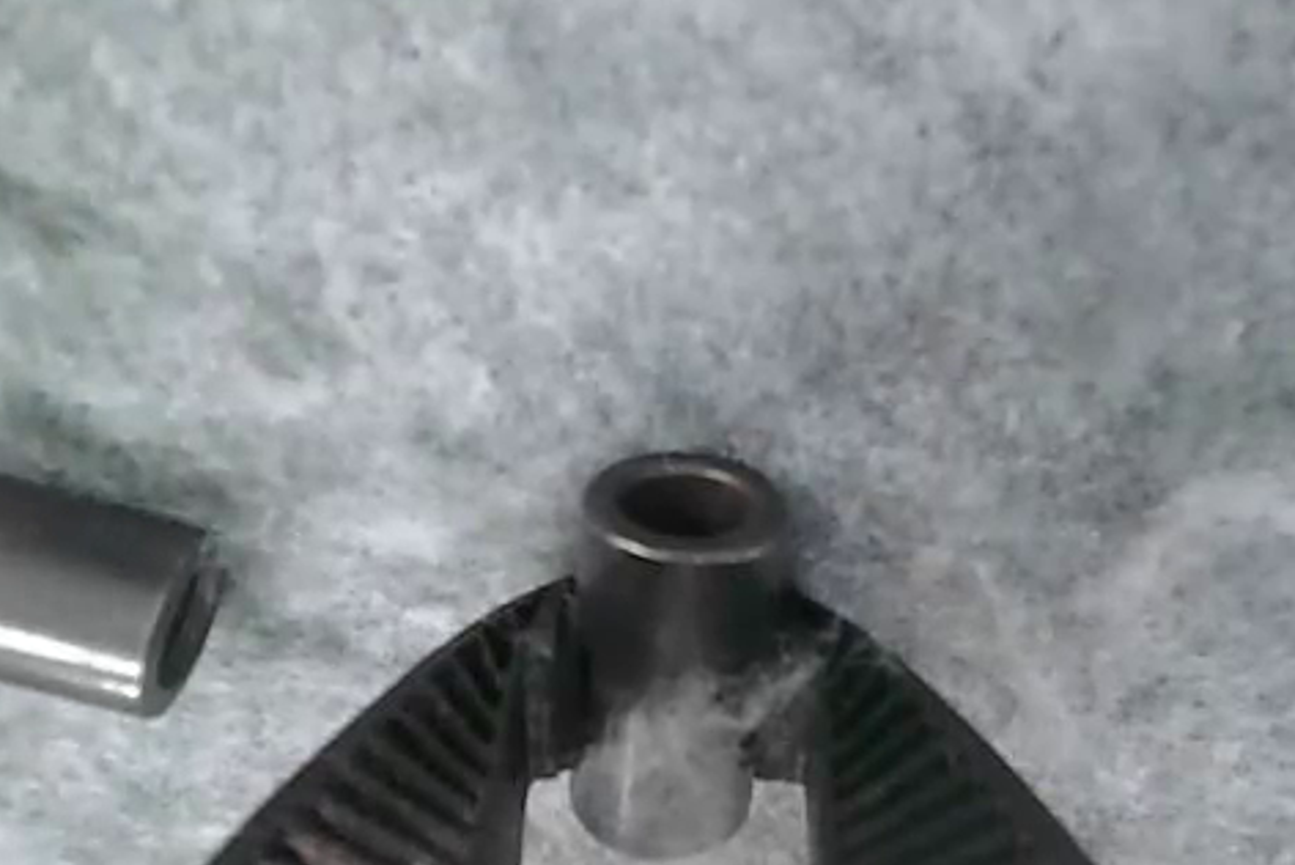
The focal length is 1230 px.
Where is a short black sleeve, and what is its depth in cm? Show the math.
Position in the image: (668, 740)
Edge pixels: (696, 852), (712, 454)
Size in pixels = sqrt((712 - 696)**2 + (852 - 454)**2) = 398 px
Real size ~ 3.7 cm
Distance from the camera = focal length * real size / size in pixels = 1230 * 3.7 / 398 = 11.4 cm
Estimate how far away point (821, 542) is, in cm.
11.7
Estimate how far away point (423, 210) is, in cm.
10.4
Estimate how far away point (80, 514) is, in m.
0.11
